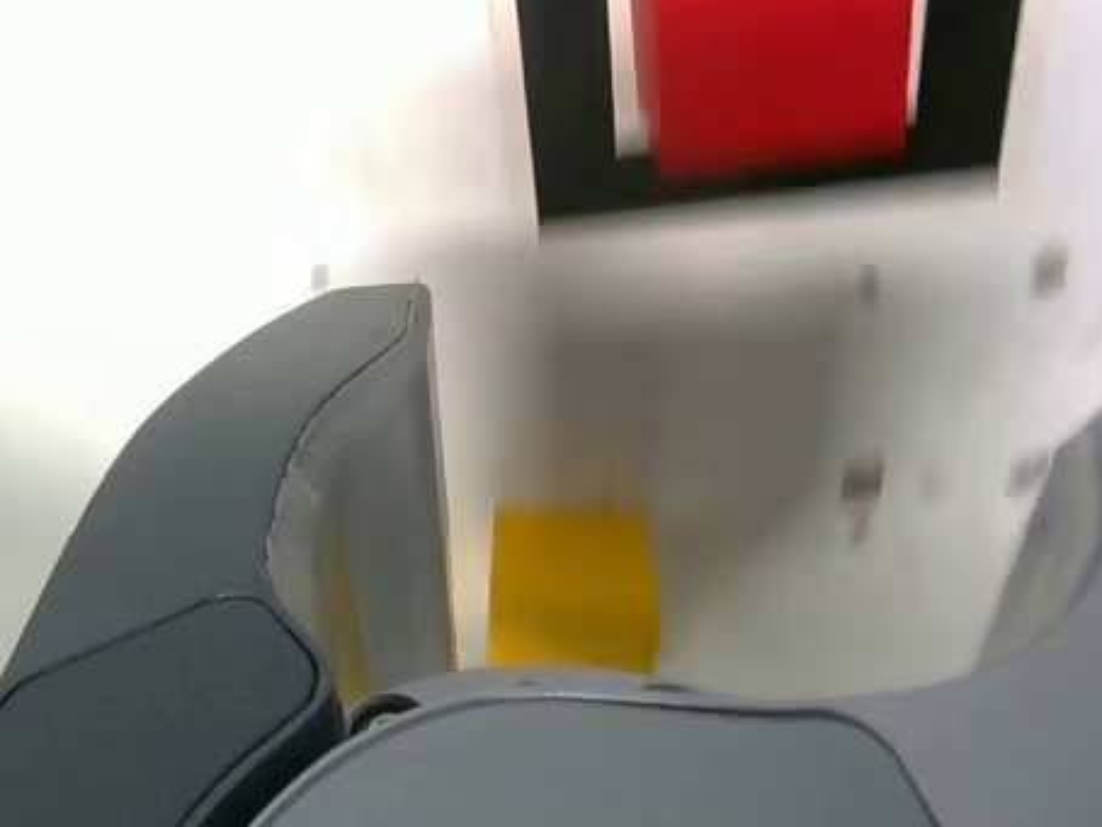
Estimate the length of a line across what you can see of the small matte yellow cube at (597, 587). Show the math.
True span ≈ 4.1 cm
Edge pixels: (490, 582), (657, 591)
Span in pixels = √((657 − 490)² + (591 − 582)²) = 167 px
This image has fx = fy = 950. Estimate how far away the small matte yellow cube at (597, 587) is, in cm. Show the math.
Depth = focal length × true span ÷ span in pixels = 950 × 4.1 ÷ 167 = 23.3 cm
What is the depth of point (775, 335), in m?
0.223
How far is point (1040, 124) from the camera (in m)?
0.194
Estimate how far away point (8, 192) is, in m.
0.221
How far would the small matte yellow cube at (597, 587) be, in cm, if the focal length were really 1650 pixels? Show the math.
Depth = focal length × true span ÷ span in pixels = 1650 × 4.1 ÷ 167 = 40.5 cm
